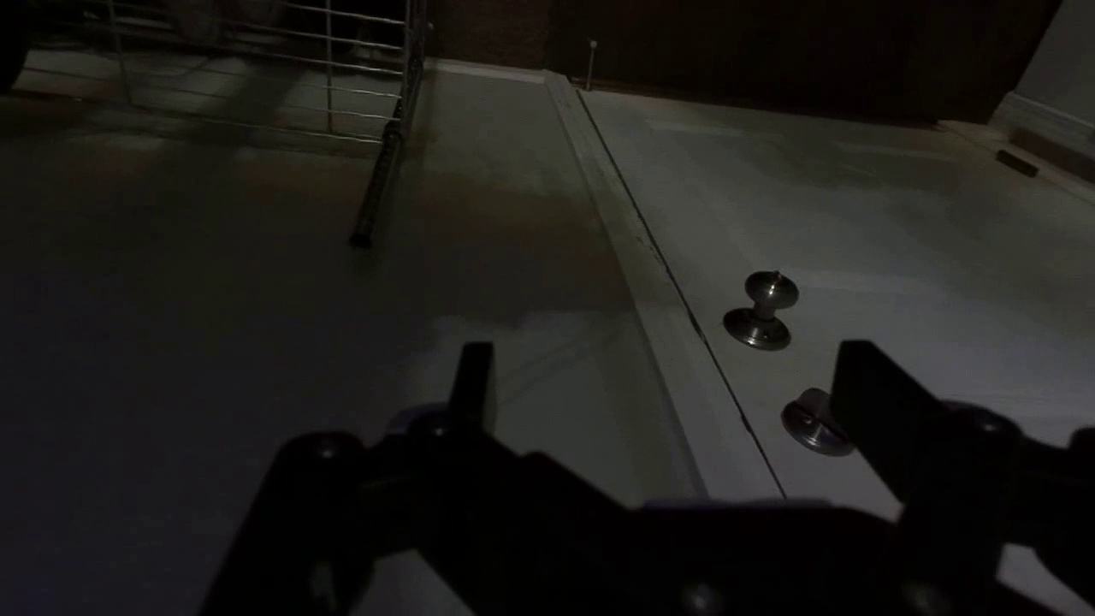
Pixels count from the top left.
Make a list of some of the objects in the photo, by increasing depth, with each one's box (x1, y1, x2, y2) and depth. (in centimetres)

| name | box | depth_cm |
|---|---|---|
| metal door knob | [723, 271, 799, 350] | 62.9 |
| white door | [584, 92, 1095, 613] | 83.8 |
| white wire rack | [0, 0, 429, 246] | 120.5 |

